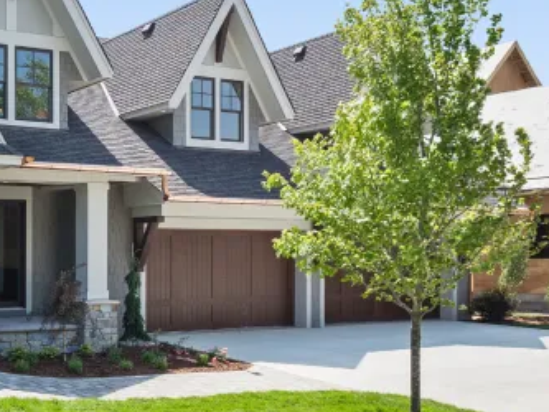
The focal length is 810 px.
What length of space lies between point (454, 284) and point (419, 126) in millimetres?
1464

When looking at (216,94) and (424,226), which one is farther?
(216,94)

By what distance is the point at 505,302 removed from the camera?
2257 cm

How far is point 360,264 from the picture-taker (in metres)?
7.50

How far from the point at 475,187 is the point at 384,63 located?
4.35 feet

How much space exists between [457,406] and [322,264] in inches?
154

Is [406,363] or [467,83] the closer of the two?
[467,83]

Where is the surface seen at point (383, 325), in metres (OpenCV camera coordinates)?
(2.66, 3.01, 20.80)

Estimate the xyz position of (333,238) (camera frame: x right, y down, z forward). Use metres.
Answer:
(0.51, 0.30, 7.45)

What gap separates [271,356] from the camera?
1451cm

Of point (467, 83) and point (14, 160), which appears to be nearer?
point (467, 83)

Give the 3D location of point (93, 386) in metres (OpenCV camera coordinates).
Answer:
(-2.49, 2.49, 10.88)

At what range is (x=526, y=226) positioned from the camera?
7.53 meters

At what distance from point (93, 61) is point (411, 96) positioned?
32.1 feet

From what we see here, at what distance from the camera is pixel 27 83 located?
599 inches

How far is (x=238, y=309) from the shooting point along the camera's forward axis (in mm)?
19219

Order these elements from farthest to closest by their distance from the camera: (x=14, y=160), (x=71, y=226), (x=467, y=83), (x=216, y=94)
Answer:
(x=216, y=94) → (x=71, y=226) → (x=14, y=160) → (x=467, y=83)

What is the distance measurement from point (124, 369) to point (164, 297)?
19.0 ft

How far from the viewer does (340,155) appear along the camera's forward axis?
7.66 meters

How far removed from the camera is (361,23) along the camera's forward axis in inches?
294

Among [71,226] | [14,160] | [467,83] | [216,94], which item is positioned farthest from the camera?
[216,94]

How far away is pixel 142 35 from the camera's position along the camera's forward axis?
2160 centimetres

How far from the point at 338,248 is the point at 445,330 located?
524 inches
